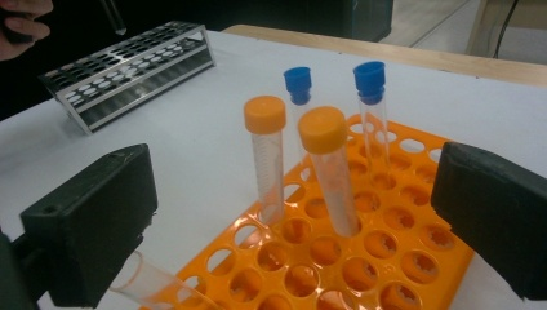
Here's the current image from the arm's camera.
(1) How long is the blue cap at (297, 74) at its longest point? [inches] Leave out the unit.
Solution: 0.9
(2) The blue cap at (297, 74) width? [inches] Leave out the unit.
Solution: 0.6
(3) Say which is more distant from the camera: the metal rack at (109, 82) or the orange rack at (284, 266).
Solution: metal rack
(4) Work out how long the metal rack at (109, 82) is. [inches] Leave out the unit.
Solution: 9.5
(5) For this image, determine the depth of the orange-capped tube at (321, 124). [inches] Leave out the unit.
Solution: 4.6
